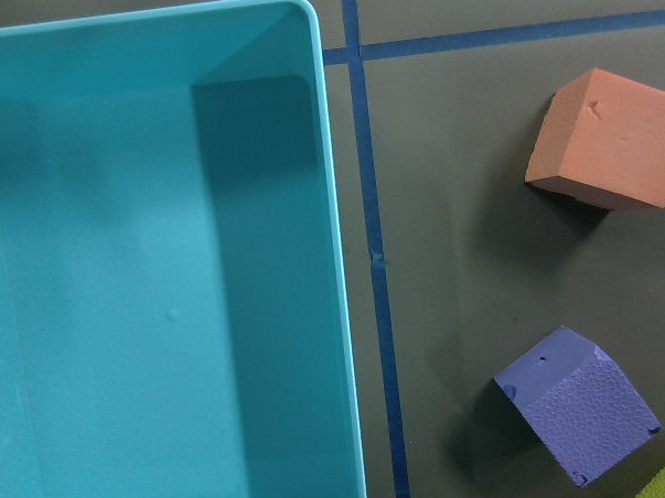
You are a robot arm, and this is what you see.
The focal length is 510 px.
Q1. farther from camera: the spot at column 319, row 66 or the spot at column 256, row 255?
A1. The spot at column 256, row 255

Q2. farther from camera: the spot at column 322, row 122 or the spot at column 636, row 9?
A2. The spot at column 636, row 9

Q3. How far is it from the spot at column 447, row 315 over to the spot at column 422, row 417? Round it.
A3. ~7 centimeters

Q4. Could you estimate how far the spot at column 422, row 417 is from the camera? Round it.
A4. ~36 centimeters

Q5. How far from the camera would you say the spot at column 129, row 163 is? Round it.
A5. ~35 centimeters

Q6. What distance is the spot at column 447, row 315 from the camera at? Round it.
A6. ~35 centimeters

